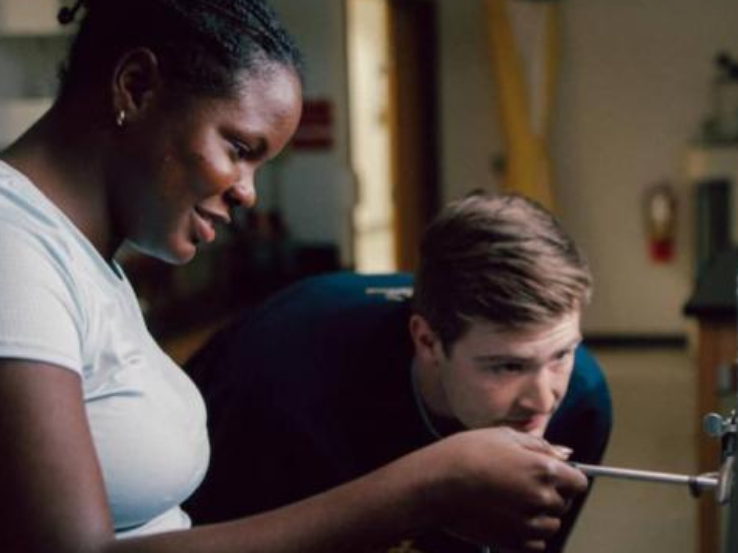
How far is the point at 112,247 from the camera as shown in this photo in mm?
1128

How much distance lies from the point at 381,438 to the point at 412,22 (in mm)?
5736

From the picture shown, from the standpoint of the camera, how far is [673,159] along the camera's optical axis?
698 centimetres

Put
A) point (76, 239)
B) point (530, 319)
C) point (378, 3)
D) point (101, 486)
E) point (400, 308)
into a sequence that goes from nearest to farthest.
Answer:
point (101, 486), point (76, 239), point (530, 319), point (400, 308), point (378, 3)

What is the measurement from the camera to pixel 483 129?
7283 mm

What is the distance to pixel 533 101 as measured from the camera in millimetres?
7034

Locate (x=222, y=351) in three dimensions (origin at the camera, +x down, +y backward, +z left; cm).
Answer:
(10, -187, 20)

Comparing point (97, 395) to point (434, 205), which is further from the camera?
point (434, 205)

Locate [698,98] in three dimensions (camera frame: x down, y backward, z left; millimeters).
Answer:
(-949, -6871, -1751)

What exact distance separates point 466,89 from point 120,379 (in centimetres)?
637

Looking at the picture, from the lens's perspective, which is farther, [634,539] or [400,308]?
[634,539]

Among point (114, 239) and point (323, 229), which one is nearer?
point (114, 239)

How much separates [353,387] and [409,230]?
18.3 feet

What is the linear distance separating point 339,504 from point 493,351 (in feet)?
1.84

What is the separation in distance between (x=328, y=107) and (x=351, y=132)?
38 cm

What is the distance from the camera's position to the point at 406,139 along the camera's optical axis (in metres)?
7.23

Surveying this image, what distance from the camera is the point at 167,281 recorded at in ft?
15.7

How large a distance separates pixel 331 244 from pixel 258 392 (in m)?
3.96

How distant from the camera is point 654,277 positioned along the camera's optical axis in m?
7.12

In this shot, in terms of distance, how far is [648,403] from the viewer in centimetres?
583

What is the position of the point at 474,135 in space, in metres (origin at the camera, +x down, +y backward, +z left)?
(-0.78, -7.31, -0.59)

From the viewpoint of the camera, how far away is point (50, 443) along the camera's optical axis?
863 mm

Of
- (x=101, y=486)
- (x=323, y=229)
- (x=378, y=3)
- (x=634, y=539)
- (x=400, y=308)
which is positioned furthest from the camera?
(x=378, y=3)
